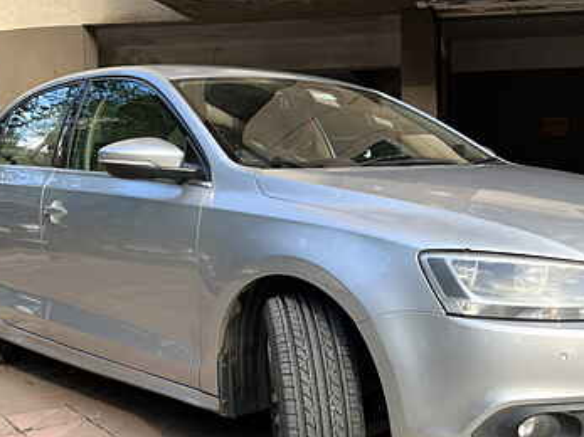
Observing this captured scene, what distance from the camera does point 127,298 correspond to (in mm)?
3306

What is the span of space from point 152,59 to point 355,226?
8.27 meters

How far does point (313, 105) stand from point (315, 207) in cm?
100

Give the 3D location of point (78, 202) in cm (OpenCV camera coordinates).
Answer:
(-88, -6, 361)

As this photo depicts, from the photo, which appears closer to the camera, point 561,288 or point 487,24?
point 561,288

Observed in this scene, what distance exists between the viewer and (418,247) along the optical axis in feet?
7.64

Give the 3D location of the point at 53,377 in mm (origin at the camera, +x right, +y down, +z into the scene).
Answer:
(-1259, 843, 4557)

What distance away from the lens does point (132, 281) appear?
327cm

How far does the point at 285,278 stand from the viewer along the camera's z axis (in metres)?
2.72

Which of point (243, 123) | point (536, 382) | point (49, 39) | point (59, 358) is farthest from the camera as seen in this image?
point (49, 39)

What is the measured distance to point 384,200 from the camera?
256 centimetres

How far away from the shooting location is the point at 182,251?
3028 millimetres

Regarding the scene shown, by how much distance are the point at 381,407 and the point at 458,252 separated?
0.73 meters

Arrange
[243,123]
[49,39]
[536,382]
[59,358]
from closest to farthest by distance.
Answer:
[536,382] < [243,123] < [59,358] < [49,39]

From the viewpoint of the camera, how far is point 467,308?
2.23 meters

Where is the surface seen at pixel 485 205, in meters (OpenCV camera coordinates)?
(0.58, -0.04, 2.54)

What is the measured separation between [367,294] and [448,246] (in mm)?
265

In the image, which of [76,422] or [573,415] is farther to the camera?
[76,422]

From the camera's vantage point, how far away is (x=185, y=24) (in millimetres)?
9001

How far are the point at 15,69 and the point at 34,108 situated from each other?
211 inches

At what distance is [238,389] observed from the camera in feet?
9.60

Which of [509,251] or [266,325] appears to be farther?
[266,325]

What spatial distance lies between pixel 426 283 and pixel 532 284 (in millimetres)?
283
